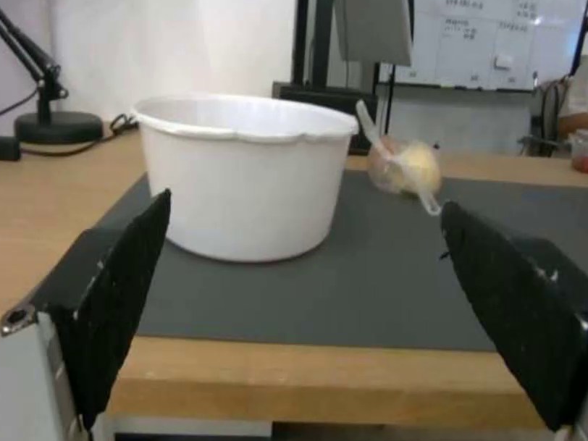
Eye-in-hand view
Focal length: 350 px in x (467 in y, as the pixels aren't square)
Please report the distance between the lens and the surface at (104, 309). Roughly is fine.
about 9 centimetres
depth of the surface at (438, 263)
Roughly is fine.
about 37 centimetres
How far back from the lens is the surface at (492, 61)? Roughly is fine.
about 282 centimetres
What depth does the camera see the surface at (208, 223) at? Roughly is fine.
about 31 centimetres
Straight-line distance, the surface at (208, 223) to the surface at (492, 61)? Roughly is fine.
about 314 centimetres
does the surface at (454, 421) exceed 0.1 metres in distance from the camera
yes
